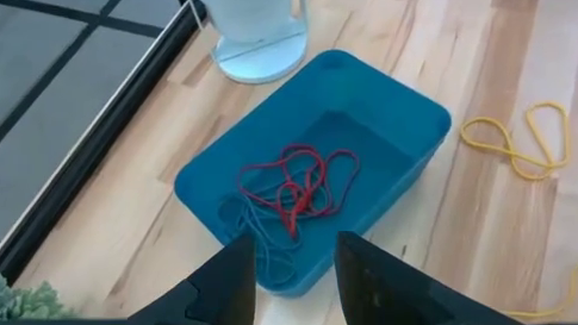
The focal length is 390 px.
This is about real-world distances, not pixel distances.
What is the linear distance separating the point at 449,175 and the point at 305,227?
13.1 cm

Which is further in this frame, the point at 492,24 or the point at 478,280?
the point at 492,24

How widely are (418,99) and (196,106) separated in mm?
231

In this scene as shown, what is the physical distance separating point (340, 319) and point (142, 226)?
0.639 feet

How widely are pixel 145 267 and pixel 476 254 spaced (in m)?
0.27

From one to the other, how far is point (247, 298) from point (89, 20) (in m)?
2.32

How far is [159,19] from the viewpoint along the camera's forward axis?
6.289ft

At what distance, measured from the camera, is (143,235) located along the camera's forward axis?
0.34 m

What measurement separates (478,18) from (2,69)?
7.398 ft

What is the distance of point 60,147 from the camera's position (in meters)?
1.57

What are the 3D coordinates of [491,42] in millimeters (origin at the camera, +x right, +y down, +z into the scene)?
(204, -121, 410)

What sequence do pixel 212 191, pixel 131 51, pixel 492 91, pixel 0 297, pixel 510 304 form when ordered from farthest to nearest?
pixel 131 51 → pixel 492 91 → pixel 212 191 → pixel 510 304 → pixel 0 297

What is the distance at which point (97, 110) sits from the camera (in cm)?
164.8

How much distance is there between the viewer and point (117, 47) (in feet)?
6.09

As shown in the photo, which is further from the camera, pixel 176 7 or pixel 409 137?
pixel 176 7

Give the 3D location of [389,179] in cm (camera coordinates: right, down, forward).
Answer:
(8.5, 1.5, 33.9)

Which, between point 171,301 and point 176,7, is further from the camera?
point 176,7

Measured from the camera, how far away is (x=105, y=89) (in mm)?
1711

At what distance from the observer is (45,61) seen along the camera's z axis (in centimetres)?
188.3

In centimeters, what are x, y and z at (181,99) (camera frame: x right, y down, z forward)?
(-12.0, -7.0, 42.7)

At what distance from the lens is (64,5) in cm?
211.3

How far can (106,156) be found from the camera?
0.40 meters

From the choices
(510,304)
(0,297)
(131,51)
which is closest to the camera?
(0,297)
